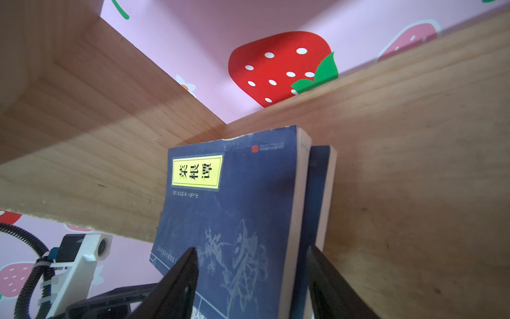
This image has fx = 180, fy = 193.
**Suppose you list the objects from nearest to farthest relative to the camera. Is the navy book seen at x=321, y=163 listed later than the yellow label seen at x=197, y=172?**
No

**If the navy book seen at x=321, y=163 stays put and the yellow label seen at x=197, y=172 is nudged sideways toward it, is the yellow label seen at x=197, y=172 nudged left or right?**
Right

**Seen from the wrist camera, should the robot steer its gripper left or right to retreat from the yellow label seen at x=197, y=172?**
Right

